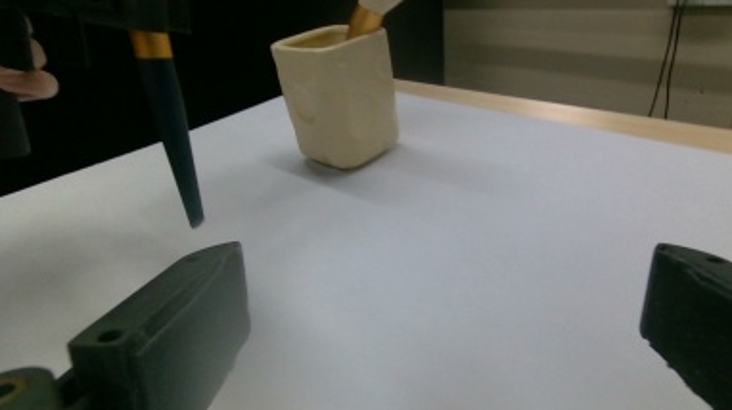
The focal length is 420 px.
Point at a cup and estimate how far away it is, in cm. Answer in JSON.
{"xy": [342, 94], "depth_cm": 34.0}
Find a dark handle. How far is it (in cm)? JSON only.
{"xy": [177, 144], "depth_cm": 22.7}
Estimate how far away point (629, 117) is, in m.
0.452
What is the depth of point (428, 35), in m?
1.400
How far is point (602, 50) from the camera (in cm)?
133.3
